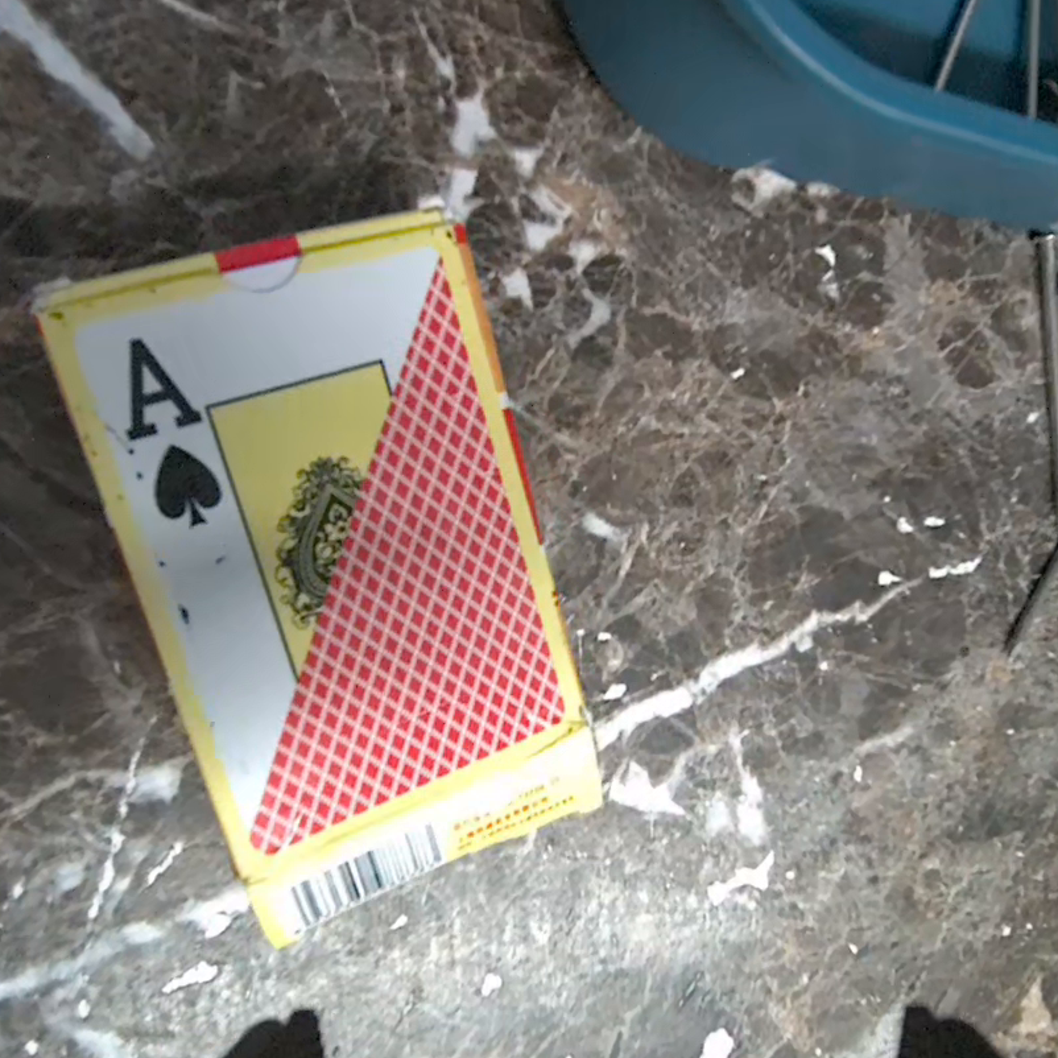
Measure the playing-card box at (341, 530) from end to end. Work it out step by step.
Physical size ~ 10.2 cm
Edges: (239, 249), (460, 854)
Apparent size = sqrt((460 - 239)**2 + (854 - 249)**2) = 644 px
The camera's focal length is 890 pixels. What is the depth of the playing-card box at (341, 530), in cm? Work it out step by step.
Depth = focal length * physical size / apparent size = 890 * 10.2 / 644 = 14.1 cm
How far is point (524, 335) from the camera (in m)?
0.18
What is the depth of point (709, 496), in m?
0.20
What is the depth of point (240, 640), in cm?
14.3
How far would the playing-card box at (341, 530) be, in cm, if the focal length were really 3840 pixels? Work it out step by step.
Depth = focal length * physical size / apparent size = 3840 * 10.2 / 644 = 60.8 cm
